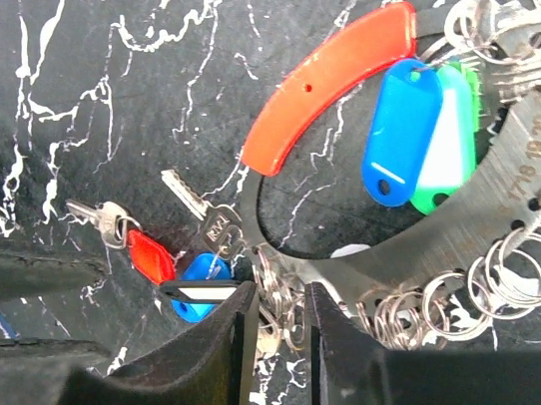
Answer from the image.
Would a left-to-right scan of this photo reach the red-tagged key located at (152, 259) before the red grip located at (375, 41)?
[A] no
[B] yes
B
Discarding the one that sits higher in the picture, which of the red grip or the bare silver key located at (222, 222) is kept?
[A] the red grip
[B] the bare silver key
B
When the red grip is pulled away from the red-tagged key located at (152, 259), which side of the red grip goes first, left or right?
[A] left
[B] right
B
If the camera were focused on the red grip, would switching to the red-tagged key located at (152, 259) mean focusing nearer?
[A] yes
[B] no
B
